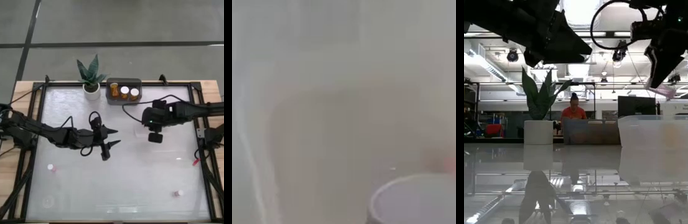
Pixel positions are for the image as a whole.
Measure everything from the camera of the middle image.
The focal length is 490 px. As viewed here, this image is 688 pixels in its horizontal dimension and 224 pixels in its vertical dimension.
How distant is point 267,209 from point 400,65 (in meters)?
0.094

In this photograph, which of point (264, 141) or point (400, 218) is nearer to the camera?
point (400, 218)

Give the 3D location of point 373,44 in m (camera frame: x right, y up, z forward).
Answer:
(0.015, 0.032, 0.246)

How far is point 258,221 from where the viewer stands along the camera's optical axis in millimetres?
227

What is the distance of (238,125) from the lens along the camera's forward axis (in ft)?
0.757

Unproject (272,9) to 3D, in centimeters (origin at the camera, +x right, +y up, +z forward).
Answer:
(-3.2, 4.6, 24.0)

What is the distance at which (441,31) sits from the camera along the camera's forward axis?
25.3cm

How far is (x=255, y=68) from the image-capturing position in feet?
0.772

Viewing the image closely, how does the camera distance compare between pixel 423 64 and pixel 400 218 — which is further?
pixel 423 64

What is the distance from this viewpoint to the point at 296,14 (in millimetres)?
241

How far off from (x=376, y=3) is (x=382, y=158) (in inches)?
2.95

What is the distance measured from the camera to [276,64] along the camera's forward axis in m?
0.237

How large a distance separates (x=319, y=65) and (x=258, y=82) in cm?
2.9

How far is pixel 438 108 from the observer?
0.248 m

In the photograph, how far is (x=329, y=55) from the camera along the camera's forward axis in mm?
242

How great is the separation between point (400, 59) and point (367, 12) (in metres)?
0.027

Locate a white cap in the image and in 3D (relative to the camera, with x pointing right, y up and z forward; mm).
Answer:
(430, 218), at (16, -20, 91)
